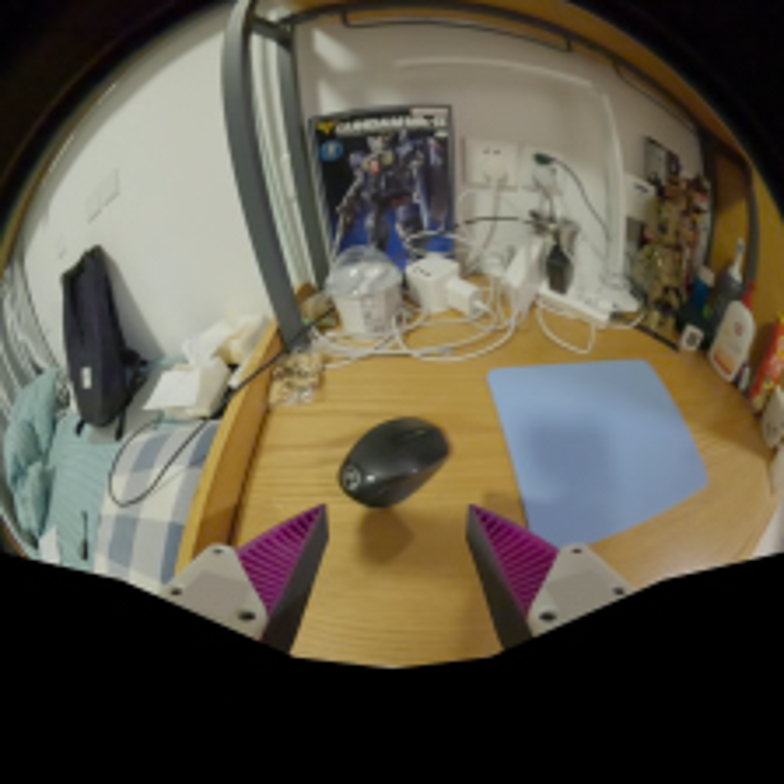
Next: overall length of the black computer mouse @ 393,460. [mm] Number only.
89
How wide must the gripper open to fit around the black computer mouse @ 393,460, in mm? Number only.
61
How far away does the black computer mouse @ 393,460 sit from the point where this was shot, in mm? Number only.
240
